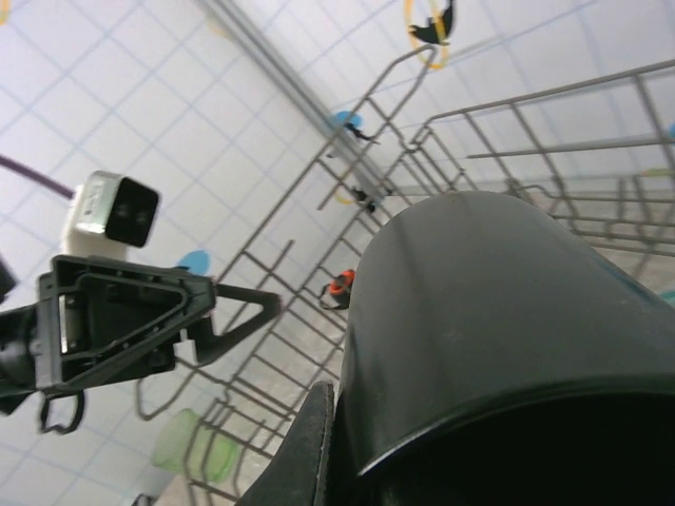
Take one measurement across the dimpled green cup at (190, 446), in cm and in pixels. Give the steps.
Actual span: about 11.5 cm
Opposite edges: (161, 432), (232, 467)
Apparent span = sqrt((232 - 161)^2 + (467 - 432)^2) = 79 px
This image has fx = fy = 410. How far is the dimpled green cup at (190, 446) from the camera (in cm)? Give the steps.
Depth = focal length * actual span / apparent span = 410 * 11.5 / 79 = 59.7 cm
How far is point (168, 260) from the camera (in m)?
0.70
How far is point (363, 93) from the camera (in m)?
0.67
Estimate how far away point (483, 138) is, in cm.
52.8
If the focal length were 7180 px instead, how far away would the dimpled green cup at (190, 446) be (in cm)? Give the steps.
Depth = focal length * actual span / apparent span = 7180 * 11.5 / 79 = 1045.2 cm
